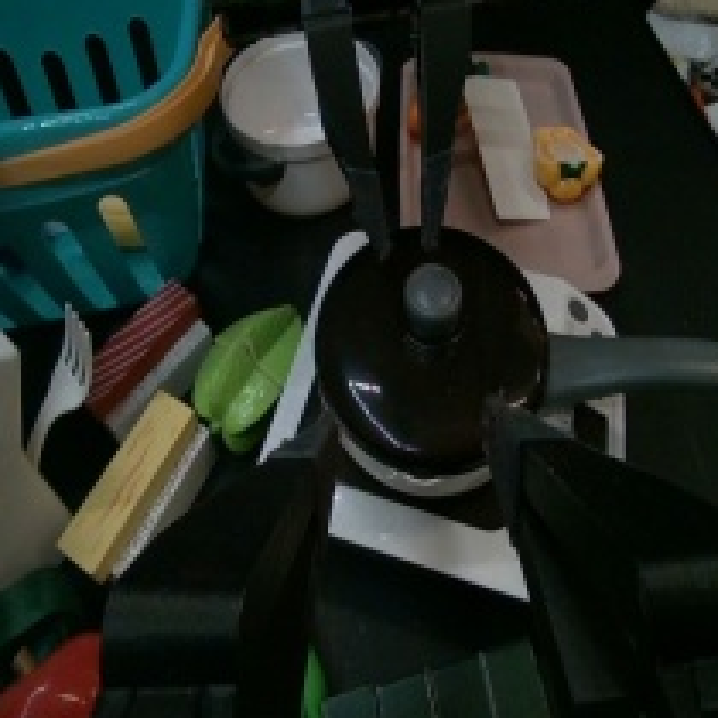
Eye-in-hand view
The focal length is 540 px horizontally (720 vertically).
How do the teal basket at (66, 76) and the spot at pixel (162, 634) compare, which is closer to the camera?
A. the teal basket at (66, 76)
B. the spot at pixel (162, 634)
B
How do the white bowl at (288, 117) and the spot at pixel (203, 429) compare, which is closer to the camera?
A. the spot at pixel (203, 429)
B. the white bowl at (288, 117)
A
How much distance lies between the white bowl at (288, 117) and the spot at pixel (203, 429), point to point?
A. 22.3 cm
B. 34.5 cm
A
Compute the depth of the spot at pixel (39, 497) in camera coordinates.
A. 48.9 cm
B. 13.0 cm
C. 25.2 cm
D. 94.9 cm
C
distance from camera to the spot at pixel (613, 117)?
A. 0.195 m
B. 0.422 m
B
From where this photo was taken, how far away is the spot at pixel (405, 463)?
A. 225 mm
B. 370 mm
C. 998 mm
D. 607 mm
A
